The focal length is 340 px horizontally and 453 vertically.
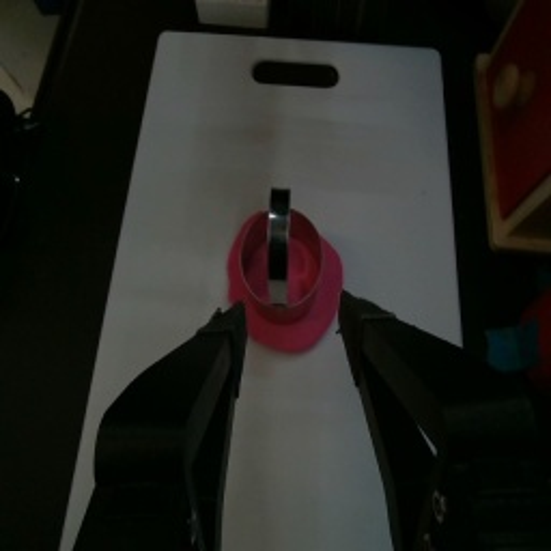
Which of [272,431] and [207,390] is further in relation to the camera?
[272,431]

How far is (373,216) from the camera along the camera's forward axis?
28.5 cm

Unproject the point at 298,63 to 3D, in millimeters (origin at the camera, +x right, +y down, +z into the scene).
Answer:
(25, -159, 335)

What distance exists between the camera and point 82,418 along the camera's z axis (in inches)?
9.76

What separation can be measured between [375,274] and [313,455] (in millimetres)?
115

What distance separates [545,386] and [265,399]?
0.200 metres

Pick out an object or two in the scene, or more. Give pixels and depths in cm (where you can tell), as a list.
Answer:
- dough (315, 298)
- white board (192, 194): 29.8 cm
- cutter (280, 242)

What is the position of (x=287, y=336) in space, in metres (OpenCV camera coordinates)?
(0.010, 0.034, 0.255)

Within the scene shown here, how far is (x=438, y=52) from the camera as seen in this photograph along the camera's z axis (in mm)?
332

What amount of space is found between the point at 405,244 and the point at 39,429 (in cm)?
30.2

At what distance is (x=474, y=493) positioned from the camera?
67mm

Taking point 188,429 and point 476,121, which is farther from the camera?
point 476,121

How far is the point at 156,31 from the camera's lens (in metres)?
0.355

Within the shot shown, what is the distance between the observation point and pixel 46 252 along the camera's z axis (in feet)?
0.943

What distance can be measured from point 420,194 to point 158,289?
0.229m

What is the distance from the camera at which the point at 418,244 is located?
27.6cm

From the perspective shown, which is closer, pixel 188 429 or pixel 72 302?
pixel 188 429

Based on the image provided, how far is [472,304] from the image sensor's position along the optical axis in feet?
0.856
